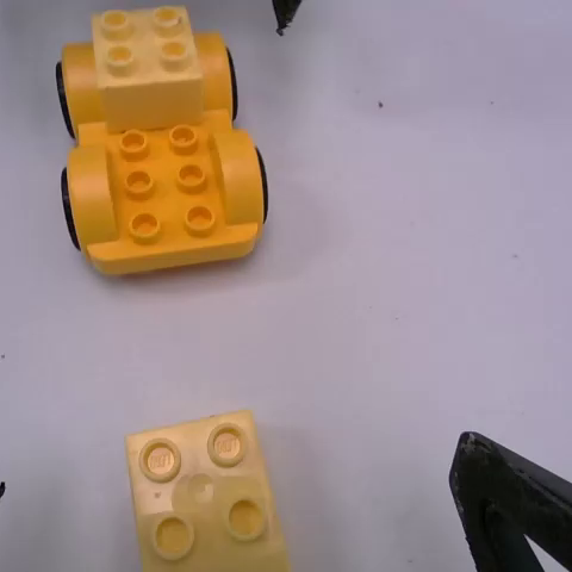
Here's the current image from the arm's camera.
Please tell me the depth of the yellow block at pixel (201, 495) as seen from the camera. No need to be exact. 11cm
Is it an upward or downward move in the gripper's image to point at the yellow block at pixel (201, 495)? down
